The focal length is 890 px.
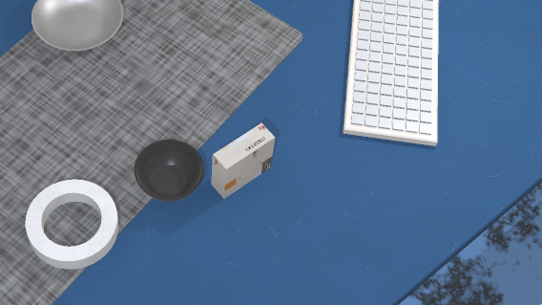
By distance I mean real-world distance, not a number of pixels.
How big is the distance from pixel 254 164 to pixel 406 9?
381 millimetres

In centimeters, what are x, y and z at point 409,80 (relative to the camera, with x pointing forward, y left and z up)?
(128.7, -20.0, 10.3)

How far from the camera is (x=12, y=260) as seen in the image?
3.636ft

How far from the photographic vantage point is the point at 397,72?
129.4 centimetres

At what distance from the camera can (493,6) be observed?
1.398 meters

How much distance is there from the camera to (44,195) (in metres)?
1.132

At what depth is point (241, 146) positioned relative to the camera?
44.63 inches

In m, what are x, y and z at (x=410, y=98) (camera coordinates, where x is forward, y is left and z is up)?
(1.274, -0.199, 0.076)

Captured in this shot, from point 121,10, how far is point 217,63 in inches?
6.43

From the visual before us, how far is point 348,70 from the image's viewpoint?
50.97 inches

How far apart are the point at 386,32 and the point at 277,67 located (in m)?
0.176

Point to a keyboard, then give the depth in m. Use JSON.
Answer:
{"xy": [394, 32], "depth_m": 1.333}

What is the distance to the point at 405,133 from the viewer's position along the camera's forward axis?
1243mm

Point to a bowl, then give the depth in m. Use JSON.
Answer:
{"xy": [169, 170], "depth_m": 1.190}

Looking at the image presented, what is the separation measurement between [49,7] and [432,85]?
0.578 meters

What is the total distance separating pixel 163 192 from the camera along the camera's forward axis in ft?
3.844
